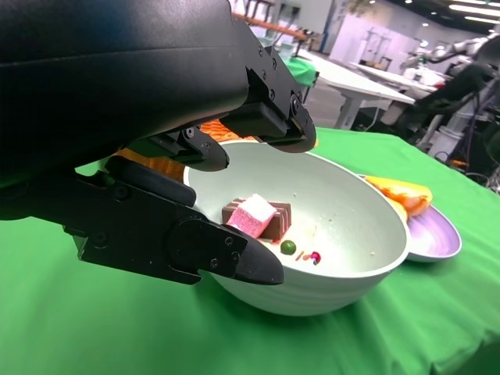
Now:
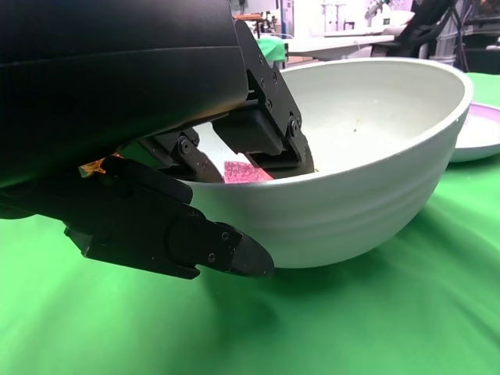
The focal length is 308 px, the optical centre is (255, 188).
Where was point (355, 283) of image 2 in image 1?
[287, 334]
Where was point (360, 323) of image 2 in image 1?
[279, 365]
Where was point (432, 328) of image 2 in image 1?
out of view
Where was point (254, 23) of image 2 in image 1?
[294, 40]
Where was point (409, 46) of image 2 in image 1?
[426, 111]
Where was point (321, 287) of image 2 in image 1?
[263, 329]
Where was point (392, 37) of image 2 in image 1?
[413, 101]
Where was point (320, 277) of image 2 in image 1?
[265, 320]
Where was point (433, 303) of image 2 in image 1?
[332, 369]
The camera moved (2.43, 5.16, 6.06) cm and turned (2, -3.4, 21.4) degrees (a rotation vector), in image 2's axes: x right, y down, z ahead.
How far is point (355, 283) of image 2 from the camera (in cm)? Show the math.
Match in image 1: (287, 334)
Lens distortion: small
Corrected for the turn = (287, 334) rotated by (-2, 3.4, -21.4) degrees = (361, 323)
Shift in y = 323 - 283 = 40 px
Pixels from centre = 323 - 188 = 135 px
Depth = (focal length * move down - pixels from centre * move ahead) / shift = (308 * 5.16 - 135 * 6.06) / 40 = (1589.28 - 818.1) / 40 = 771.18 / 40 = 19.3 cm
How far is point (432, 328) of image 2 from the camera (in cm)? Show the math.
Match in image 1: out of view, so can't triangulate
Estimated depth ≈ 15.5 cm
